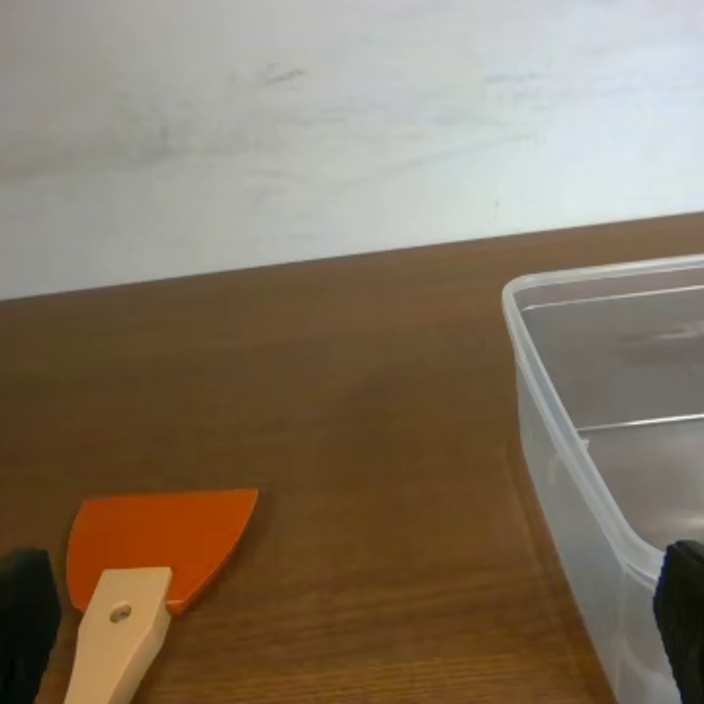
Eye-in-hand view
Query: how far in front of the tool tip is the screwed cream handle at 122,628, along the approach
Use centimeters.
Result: I'd say 12 centimeters.
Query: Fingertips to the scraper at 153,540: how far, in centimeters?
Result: I'd put it at 25 centimeters.
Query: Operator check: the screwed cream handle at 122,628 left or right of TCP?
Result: The screwed cream handle at 122,628? left.
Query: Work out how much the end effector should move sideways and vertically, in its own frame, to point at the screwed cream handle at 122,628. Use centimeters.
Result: Go 10 centimeters to the left and 15 centimeters down.
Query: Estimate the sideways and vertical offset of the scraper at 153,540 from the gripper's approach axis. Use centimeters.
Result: To line the gripper up with the scraper at 153,540 in its own frame, it should move 10 centimeters to the left and 15 centimeters down.
